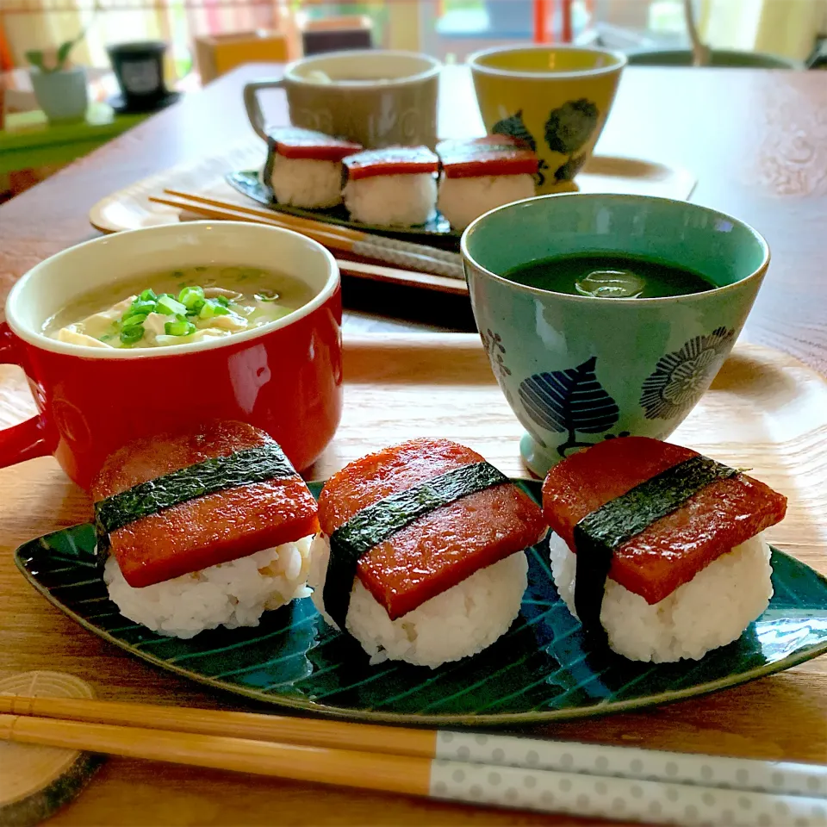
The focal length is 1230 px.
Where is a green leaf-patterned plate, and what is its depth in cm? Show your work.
Location: (343, 218)
Opposite edges: (224, 178), (458, 242)
Span in pixels = sqrt((458 - 224)^2 + (242 - 178)^2) = 243 px
Actual span ≈ 12.7 cm
Distance = focal length * actual span / span in pixels = 1230 * 12.7 / 243 = 64.3 cm
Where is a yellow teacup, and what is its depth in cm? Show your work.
Location: (549, 102)
Opposite edges: (481, 51), (595, 140)
Span in pixels = sqrt((595 - 481)^2 + (140 - 51)^2) = 145 px
Actual span ≈ 7.9 cm
Distance = focal length * actual span / span in pixels = 1230 * 7.9 / 145 = 67.0 cm
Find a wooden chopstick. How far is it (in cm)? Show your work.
Location: (335, 239)
Opposite edges: (152, 195), (462, 268)
Span in pixels = sqrt((462 - 152)^2 + (268 - 195)^2) = 318 px
Actual span ≈ 15.9 cm
Distance = focal length * actual span / span in pixels = 1230 * 15.9 / 318 = 61.5 cm
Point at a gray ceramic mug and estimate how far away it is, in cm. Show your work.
Location: (357, 97)
Opposite edges: (244, 94), (435, 99)
Span in pixels = sqrt((435 - 244)^2 + (99 - 94)^2) = 191 px
Actual span ≈ 10.8 cm
Distance = focal length * actual span / span in pixels = 1230 * 10.8 / 191 = 69.5 cm
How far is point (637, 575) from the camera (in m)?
0.399
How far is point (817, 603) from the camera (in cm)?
41.8
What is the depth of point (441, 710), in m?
0.398
